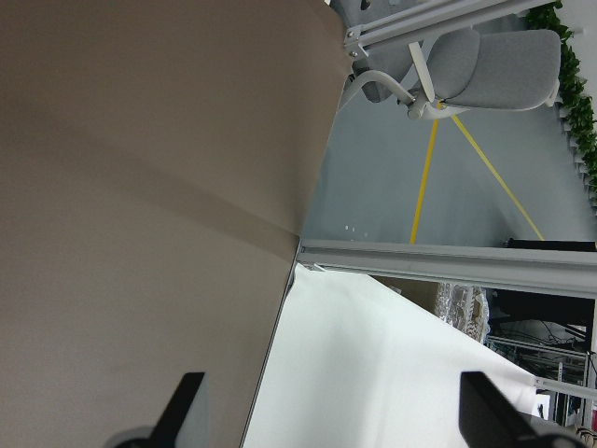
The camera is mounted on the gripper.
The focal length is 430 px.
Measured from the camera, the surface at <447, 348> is 1019 millimeters away.
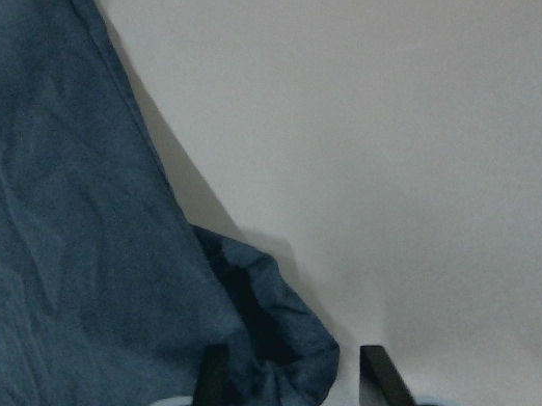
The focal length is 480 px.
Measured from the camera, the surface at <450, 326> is 168 millimeters away.
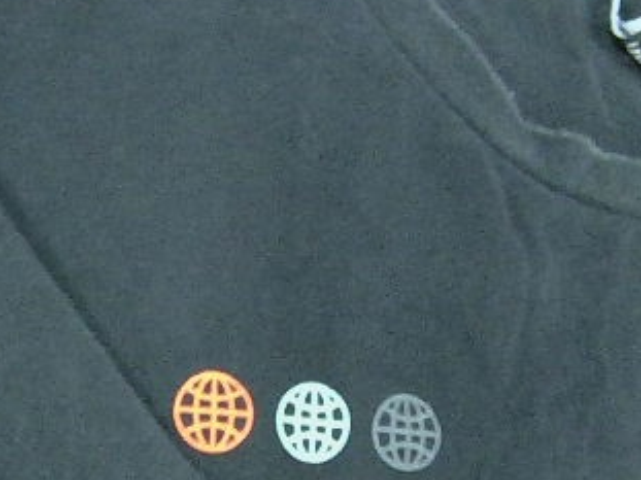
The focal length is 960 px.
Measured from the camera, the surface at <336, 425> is 251 millimeters away.
